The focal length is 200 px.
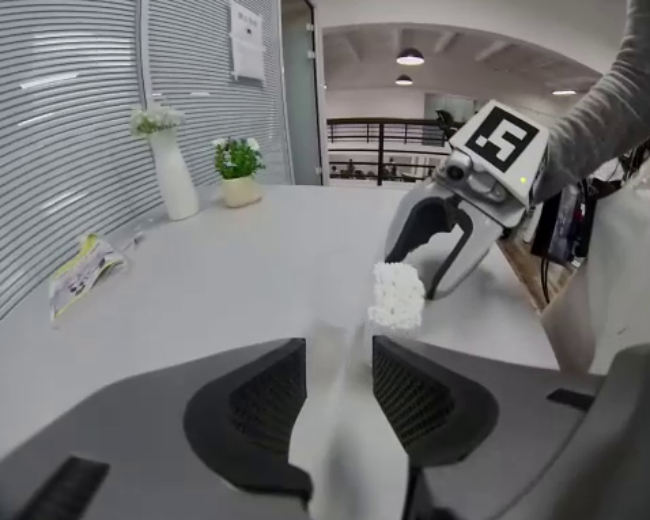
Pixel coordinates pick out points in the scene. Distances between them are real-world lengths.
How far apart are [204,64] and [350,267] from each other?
120.9 centimetres

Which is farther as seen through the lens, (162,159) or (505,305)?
(162,159)

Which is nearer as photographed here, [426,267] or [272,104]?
[426,267]

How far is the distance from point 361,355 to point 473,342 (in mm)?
119

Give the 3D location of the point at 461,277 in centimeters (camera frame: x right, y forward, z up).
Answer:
(12.2, 16.3, -1.8)

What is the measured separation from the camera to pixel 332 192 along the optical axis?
58.3 cm

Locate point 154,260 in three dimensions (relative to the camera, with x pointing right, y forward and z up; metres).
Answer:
(-0.346, 0.356, -0.011)

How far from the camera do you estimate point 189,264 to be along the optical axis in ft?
1.104

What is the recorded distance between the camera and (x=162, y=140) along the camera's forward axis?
393 mm

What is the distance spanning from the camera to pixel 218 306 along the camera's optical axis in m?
0.257

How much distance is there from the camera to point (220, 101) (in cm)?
85.3

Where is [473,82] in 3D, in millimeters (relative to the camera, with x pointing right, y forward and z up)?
(3814, 3290, 4487)

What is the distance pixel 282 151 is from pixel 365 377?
1.788m

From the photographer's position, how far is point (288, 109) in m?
2.037

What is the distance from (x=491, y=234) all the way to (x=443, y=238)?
0.193 m

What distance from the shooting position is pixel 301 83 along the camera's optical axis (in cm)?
190.0

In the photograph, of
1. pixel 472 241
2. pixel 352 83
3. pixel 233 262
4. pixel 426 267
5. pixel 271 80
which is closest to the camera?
pixel 472 241

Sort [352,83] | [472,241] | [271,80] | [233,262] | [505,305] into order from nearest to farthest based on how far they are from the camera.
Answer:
[472,241] → [505,305] → [233,262] → [271,80] → [352,83]

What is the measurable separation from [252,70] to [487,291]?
62.62 inches

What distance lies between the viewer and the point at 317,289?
0.885ft

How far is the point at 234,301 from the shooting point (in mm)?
264

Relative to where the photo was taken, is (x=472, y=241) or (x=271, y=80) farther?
(x=271, y=80)

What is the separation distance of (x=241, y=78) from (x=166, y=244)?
1.179 metres
